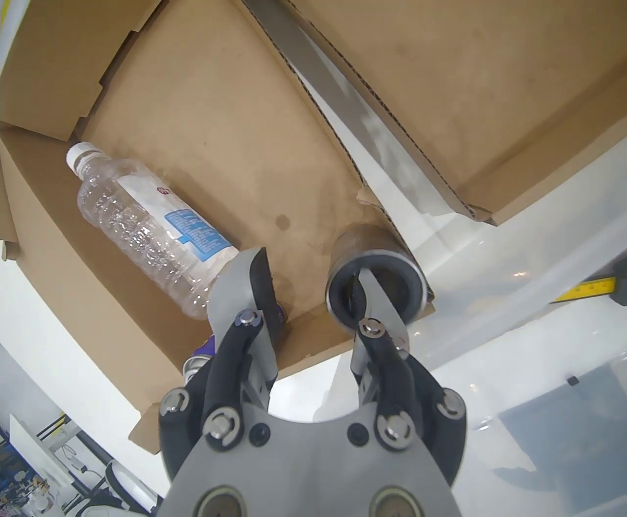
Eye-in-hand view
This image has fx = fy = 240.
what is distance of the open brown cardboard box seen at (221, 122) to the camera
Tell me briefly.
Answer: The open brown cardboard box seen at (221, 122) sits 18.9 cm from the camera.
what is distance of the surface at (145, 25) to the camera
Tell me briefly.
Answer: The surface at (145, 25) sits 17.5 cm from the camera.
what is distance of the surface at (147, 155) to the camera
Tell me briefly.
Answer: The surface at (147, 155) sits 21.5 cm from the camera.
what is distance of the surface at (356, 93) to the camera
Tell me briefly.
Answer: The surface at (356, 93) sits 16.0 cm from the camera.
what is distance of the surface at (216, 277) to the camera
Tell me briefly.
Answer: The surface at (216, 277) sits 18.4 cm from the camera.
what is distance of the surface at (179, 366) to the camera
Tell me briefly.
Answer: The surface at (179, 366) sits 20.9 cm from the camera.
